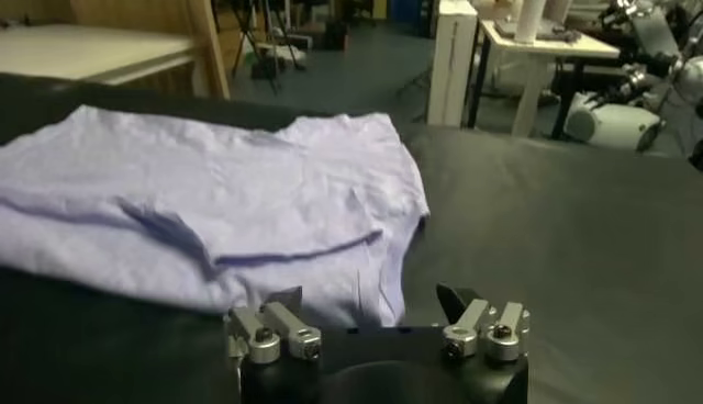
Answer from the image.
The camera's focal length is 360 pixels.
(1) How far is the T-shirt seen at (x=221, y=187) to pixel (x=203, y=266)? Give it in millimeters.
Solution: 135 mm
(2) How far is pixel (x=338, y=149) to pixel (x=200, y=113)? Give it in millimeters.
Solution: 273 mm
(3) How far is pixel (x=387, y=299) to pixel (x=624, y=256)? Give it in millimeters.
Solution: 233 mm
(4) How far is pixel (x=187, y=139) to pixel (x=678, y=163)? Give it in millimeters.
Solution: 667 mm
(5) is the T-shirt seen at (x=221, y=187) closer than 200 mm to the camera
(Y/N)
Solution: N
